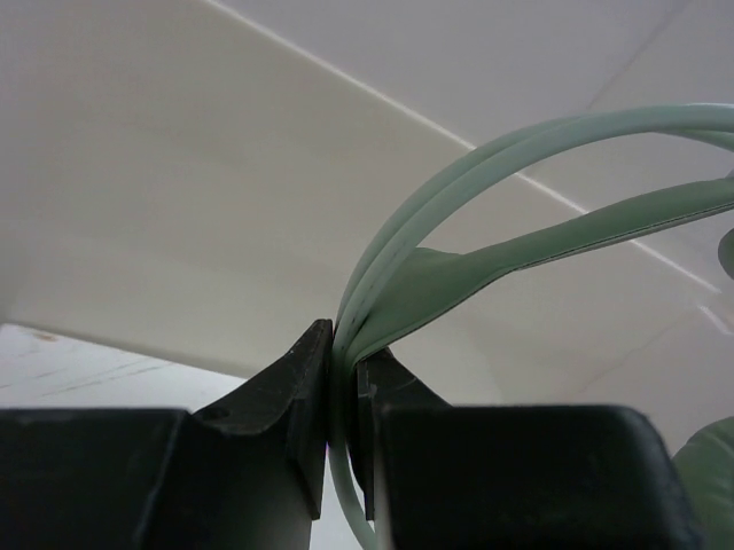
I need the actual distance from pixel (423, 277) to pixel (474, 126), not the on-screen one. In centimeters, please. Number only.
50.5
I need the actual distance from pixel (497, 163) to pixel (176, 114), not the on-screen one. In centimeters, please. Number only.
47.4
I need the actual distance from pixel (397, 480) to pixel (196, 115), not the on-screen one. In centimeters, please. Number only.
53.5
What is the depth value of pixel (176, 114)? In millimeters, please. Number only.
489
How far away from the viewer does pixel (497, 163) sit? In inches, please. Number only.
4.5
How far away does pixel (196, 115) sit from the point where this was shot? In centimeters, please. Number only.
49.4
